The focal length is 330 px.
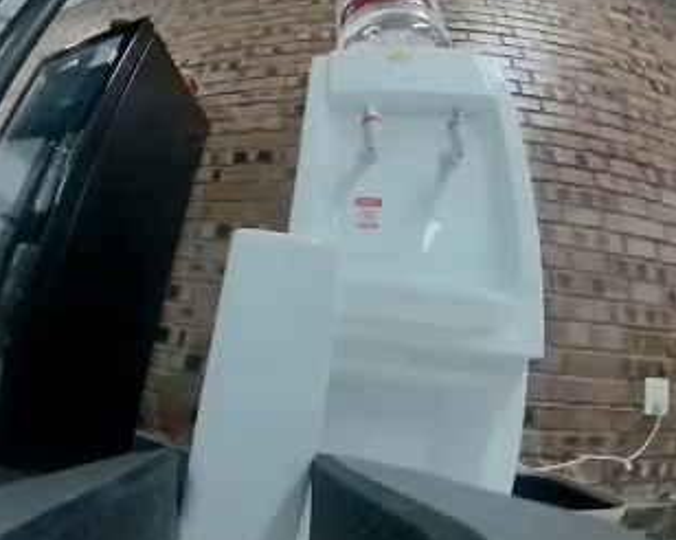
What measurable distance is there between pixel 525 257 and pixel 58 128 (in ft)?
2.560

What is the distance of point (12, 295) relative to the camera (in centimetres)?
34.5

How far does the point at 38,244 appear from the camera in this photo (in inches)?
14.47

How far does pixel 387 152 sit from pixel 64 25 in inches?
93.80

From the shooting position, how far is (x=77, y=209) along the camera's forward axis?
43.9 centimetres

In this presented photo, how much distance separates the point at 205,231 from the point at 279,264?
78.8cm

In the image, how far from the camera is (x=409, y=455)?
0.307m

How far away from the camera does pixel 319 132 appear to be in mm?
440

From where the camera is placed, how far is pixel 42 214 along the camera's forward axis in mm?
388

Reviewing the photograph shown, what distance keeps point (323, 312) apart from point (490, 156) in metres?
0.412

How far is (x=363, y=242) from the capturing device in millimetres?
414

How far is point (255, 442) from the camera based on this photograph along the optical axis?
0.101 meters

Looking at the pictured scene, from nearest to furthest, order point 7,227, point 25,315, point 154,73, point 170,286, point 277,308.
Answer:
point 277,308 → point 25,315 → point 7,227 → point 154,73 → point 170,286

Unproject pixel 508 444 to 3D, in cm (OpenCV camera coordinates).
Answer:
(17.9, 16.8, 30.8)

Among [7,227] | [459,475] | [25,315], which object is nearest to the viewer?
[459,475]

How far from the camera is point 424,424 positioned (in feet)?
1.038

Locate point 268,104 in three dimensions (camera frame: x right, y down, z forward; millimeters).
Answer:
(-192, -515, 957)

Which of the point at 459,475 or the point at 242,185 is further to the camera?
the point at 242,185

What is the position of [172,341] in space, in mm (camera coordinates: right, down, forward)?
(-404, 177, 732)

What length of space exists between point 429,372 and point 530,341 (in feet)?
0.374

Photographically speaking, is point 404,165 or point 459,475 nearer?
point 459,475

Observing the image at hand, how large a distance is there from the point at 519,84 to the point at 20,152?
133.1 centimetres
